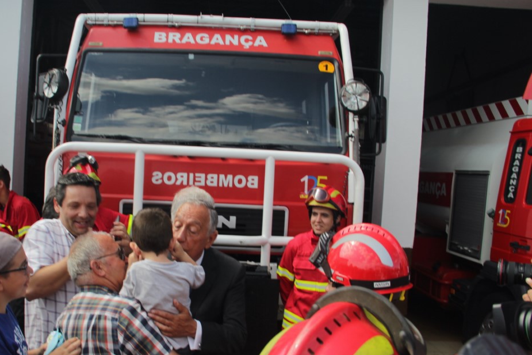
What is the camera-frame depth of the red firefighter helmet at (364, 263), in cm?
171.8
